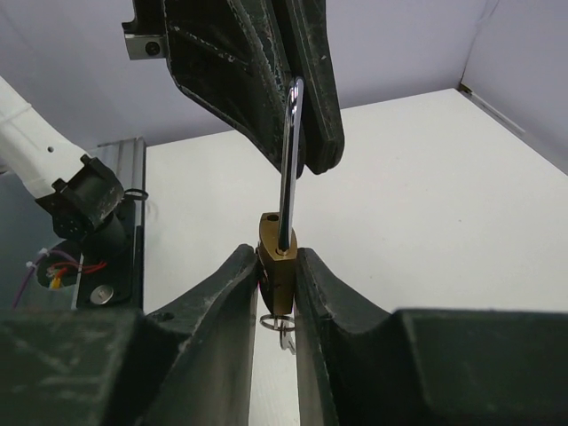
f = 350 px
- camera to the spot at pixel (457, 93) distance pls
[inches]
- It's about 30.7 inches away.
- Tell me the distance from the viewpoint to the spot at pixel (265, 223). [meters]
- It's roughly 0.129 meters from the lens.
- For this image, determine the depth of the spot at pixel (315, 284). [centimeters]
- Roughly 9.8 centimeters from the viewpoint.
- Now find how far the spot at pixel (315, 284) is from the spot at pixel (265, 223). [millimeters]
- Best guess: 38 millimeters.
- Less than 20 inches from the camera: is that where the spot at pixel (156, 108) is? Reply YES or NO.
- NO
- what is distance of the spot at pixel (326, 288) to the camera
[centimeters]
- Depth: 9.4 centimeters.
